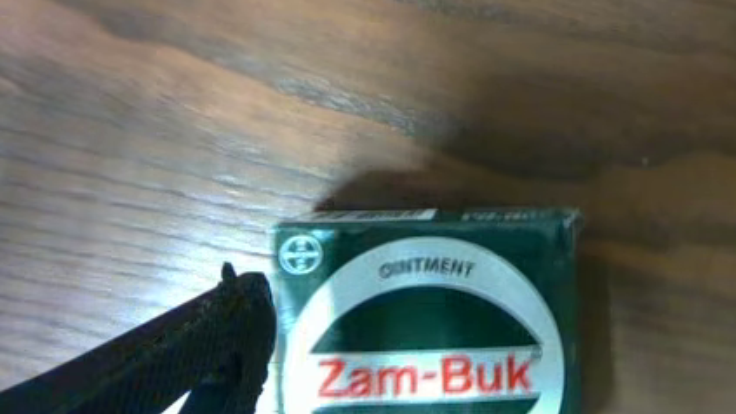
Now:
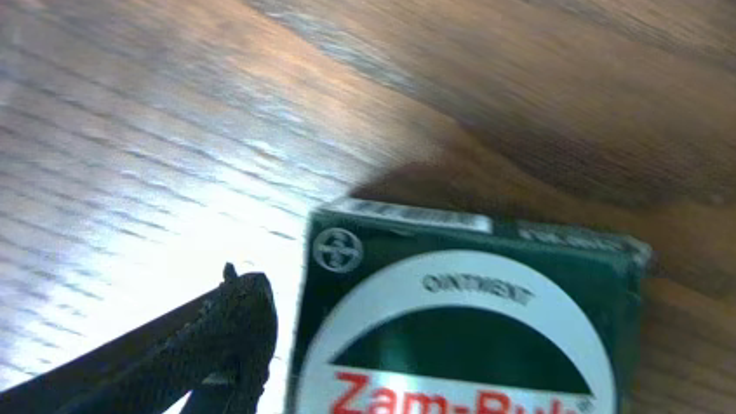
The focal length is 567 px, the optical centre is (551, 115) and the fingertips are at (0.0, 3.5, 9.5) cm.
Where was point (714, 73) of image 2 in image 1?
[621, 49]
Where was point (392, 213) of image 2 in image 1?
[348, 217]
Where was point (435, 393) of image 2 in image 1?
[405, 365]
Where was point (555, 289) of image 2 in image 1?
[496, 259]
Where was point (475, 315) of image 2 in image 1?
[428, 291]
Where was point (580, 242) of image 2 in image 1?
[515, 215]
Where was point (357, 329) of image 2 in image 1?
[329, 320]
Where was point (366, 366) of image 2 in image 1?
[341, 350]
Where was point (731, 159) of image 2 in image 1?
[651, 124]
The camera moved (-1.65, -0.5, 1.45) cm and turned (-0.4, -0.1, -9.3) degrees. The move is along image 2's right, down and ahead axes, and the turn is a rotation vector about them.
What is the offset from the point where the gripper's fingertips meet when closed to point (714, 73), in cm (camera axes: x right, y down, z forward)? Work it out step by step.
Same point in image 1: (621, 49)
Lens distortion: small
With the camera's turn undone = (621, 49) rotated by (0.4, 0.1, 9.3) degrees = (632, 57)
Parallax in x = 632 - 714 = -82 px
Pixels from centre = 632 - 551 = 81 px
Depth = (focal length * move right - pixels from centre * move ahead) / parallax = (567 * (-1.65) - 81 * 1.45) / (-82) = (-935.55 - 117.45) / (-82) = -1053 / (-82) = 12.8 cm
Right of the camera = (x - centre x) * depth / focal length = (714 - 551) * 12.8 / 567 = 3.7 cm
Down from the camera = (y - centre y) * depth / focal length = (73 - 115) * 12.8 / 567 = -0.9 cm
Offset = (right, down, depth) - fingertips = (3.7, -0.9, 12.8) - (0.0, 3.5, 9.5) = (3.7, -4.4, 3.3) cm
Is that point where the fingertips would close? no
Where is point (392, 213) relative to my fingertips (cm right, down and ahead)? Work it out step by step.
Same point in image 1: (348, 217)
Lens distortion: small
With the camera's turn undone = (348, 217) rotated by (0.4, 0.1, 9.3) degrees = (336, 179)
Parallax in x = 336 - 392 = -56 px
Pixels from centre = 336 - 551 = -215 px
Depth = (focal length * move right - pixels from centre * move ahead) / parallax = (567 * (-1.65) - (-215) * 1.45) / (-56) = (-935.55 - (-311.75)) / (-56) = -623.8 / (-56) = 11.1 cm
Right of the camera = (x - centre x) * depth / focal length = (392 - 551) * 11.1 / 567 = -3.1 cm
Down from the camera = (y - centre y) * depth / focal length = (213 - 115) * 11.1 / 567 = 1.9 cm
Offset = (right, down, depth) - fingertips = (-3.1, 1.9, 11.1) - (0.0, 3.5, 9.5) = (-3.1, -1.6, 1.6) cm
Is that point where the fingertips would close? no
